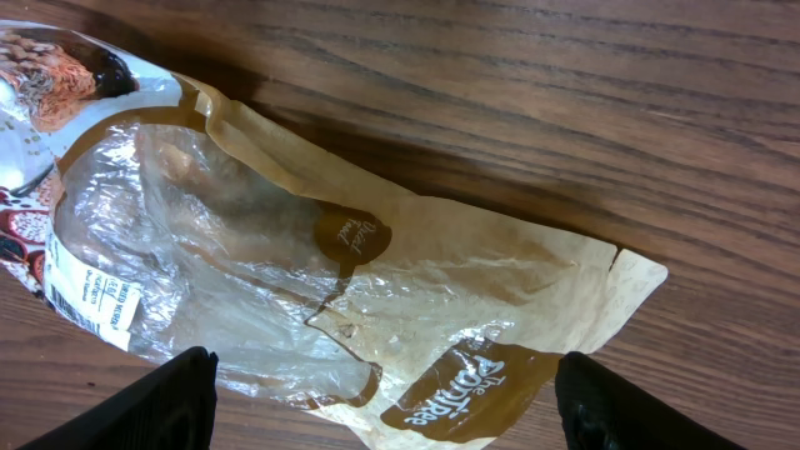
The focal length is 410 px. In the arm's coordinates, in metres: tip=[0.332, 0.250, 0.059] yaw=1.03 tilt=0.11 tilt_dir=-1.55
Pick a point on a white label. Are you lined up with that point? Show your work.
White label: pixel (93, 298)
Going straight down, the gripper lands at: (405, 295)
Gap right in the picture ≈ -0.105 m
Gap up in the picture ≈ -0.011 m
Picture right, in the arm's axes = (cos(yaw), sin(yaw)) = (cos(1.03), sin(1.03)) = (0.515, 0.857)
Picture up, in the arm's axes = (-sin(yaw), cos(yaw)) = (-0.857, 0.515)
Move = gap right × picture right + gap up × picture up = -0.105 × (0.515, 0.857) + (-0.011) × (-0.857, 0.515) = (-0.045, -0.096) m
New position = tip + move = (0.332, 0.250) + (-0.045, -0.096) = (0.287, 0.154) m
Distance to move = √((-0.045)² + (-0.096)²) = 0.106 m
Lined up (within 0.02 m)? 0.106 ≥ 0.02, so no
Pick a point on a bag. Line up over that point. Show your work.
Bag: pixel (390, 306)
Going straight down, the gripper lands at: (405, 295)
Gap right in the picture ≈ -0.004 m
Gap up in the picture ≈ -0.005 m
Picture right, in the arm's axes = (cos(yaw), sin(yaw)) = (cos(1.03), sin(1.03)) = (0.515, 0.857)
Picture up, in the arm's axes = (-sin(yaw), cos(yaw)) = (-0.857, 0.515)
Move = gap right × picture right + gap up × picture up = -0.004 × (0.515, 0.857) + (-0.005) × (-0.857, 0.515) = (0.002, -0.006) m
New position = tip + move = (0.332, 0.250) + (0.002, -0.006) = (0.334, 0.244) m
Distance to move = √(0.002² + (-0.006)²) = 0.006 m
Lined up before the move (within 0.02 m)? 0.006 < 0.02, so yes
